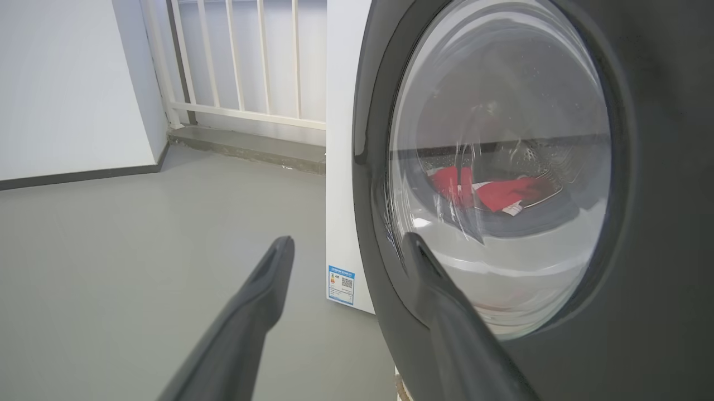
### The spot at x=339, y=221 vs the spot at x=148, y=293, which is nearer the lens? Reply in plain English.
The spot at x=339, y=221 is closest.

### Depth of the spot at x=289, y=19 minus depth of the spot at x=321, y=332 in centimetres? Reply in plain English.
47.1cm.

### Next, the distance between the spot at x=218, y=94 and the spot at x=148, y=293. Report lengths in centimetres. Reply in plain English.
About 103.3cm.

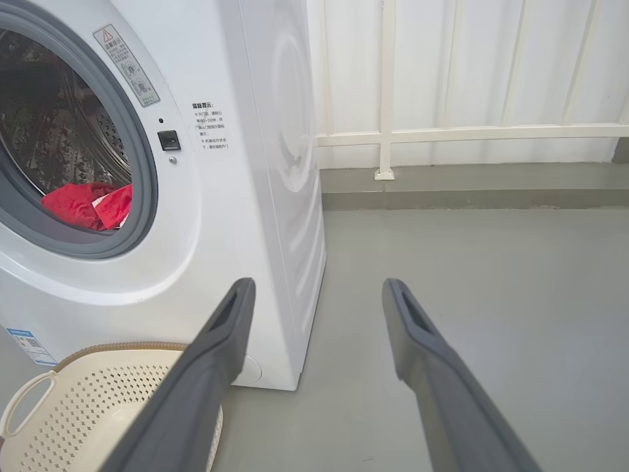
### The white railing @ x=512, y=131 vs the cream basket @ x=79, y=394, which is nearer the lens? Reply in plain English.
The cream basket is closest.

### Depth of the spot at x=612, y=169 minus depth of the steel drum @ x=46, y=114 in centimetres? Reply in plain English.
51.0cm.

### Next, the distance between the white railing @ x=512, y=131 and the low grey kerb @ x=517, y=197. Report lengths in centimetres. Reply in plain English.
About 21.3cm.

